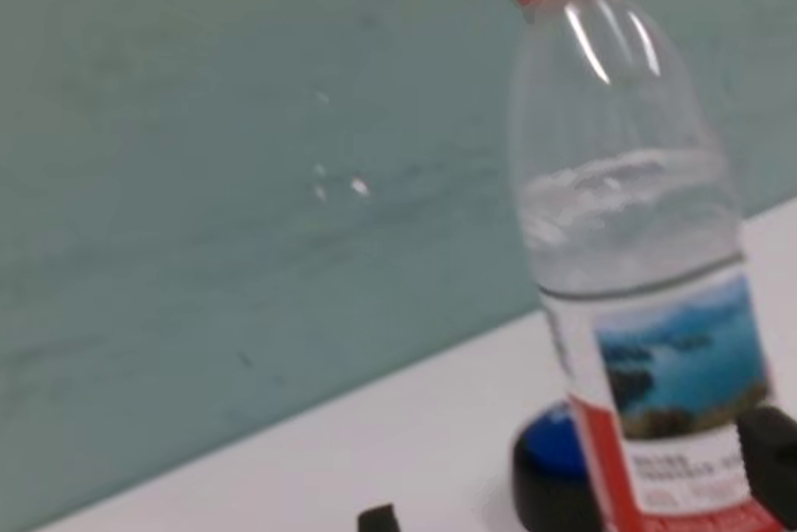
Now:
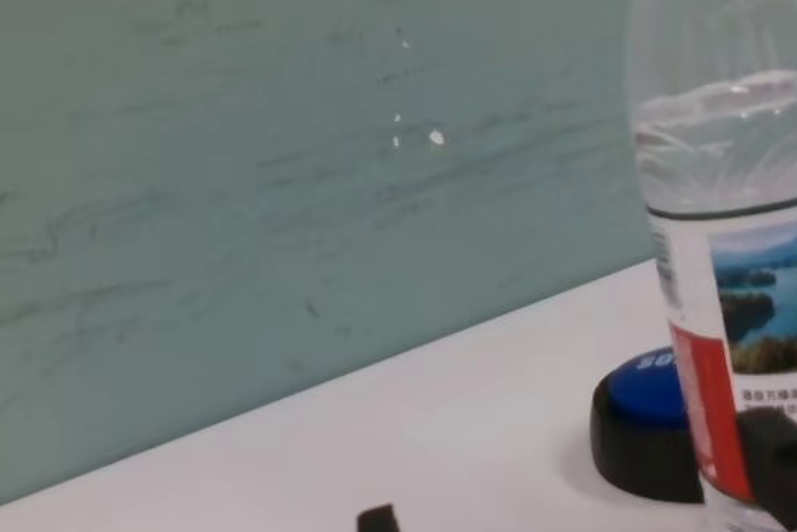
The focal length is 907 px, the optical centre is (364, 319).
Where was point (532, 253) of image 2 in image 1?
[458, 295]
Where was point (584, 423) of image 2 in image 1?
[502, 475]
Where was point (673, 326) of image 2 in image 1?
[570, 395]
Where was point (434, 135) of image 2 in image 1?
[357, 185]
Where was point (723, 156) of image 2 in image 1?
[599, 240]
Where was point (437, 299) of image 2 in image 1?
[366, 344]
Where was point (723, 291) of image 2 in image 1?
[609, 366]
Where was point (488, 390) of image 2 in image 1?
[416, 437]
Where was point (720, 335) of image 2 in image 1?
[610, 405]
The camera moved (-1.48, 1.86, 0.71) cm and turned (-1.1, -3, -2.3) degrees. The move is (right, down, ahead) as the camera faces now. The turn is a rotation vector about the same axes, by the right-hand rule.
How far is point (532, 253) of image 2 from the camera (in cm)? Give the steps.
In image 1: (458, 295)
Lens distortion: small
Corrected for the turn = (458, 295) rotated by (1.1, 3, 2.3) degrees = (508, 282)
Disparity in y = 282 - 253 = 29 px
Pixels from centre = 282 - 319 = -37 px
Depth = (focal length * move down - pixels from centre * move ahead) / disparity = (907 * 1.86 - (-37) * 0.71) / 29 = (1687.02 - (-26.27)) / 29 = 1713.29 / 29 = 59.1 cm
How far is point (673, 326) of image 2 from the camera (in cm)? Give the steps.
In image 1: (570, 395)
Lens distortion: small
Corrected for the turn = (570, 395) rotated by (1.1, 3, 2.3) degrees = (617, 388)
Disparity in y = 388 - 326 = 62 px
Pixels from centre = 388 - 319 = 69 px
Depth = (focal length * move down - pixels from centre * move ahead) / disparity = (907 * 1.86 - 69 * 0.71) / 62 = (1687.02 - 48.99) / 62 = 1638.03 / 62 = 26.4 cm
